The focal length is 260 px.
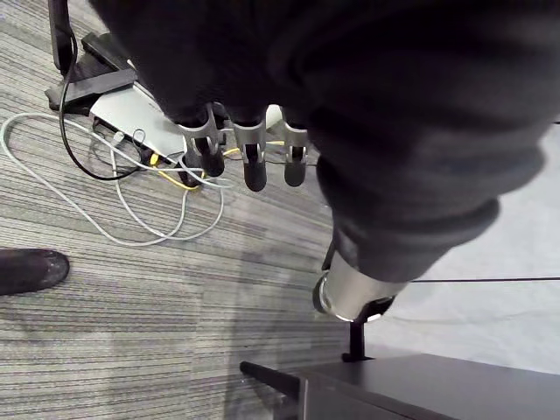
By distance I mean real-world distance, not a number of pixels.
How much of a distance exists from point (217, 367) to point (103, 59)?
0.72 meters

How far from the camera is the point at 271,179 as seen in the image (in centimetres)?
82.7

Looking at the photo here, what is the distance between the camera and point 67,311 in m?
0.46

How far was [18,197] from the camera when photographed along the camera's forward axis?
44.7 cm

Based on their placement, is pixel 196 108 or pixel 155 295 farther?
pixel 155 295

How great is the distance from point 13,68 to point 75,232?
325 millimetres

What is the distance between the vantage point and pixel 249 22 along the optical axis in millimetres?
47

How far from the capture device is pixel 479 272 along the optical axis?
0.69m

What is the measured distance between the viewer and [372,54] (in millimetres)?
41

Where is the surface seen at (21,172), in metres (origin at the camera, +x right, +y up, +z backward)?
(-0.468, 0.085, -0.455)

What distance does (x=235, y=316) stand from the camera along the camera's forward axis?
0.66 meters

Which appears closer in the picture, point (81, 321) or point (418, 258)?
point (418, 258)

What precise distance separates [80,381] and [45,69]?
591 mm

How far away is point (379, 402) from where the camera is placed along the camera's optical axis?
34.6cm

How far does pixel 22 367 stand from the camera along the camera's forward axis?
0.41 meters

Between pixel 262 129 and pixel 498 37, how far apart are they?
0.355 feet

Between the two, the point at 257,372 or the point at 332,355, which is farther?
the point at 332,355

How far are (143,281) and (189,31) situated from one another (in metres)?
0.59

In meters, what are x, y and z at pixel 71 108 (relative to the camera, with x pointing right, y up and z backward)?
(-0.430, 0.224, -0.517)

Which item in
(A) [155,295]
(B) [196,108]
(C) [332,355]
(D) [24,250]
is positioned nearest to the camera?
(B) [196,108]

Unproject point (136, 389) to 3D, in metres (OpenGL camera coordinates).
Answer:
(-0.289, -0.324, -0.503)

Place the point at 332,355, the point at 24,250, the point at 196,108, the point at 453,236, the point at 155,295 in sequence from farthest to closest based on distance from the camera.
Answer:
the point at 332,355
the point at 155,295
the point at 24,250
the point at 196,108
the point at 453,236

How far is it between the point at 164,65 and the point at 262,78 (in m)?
0.02
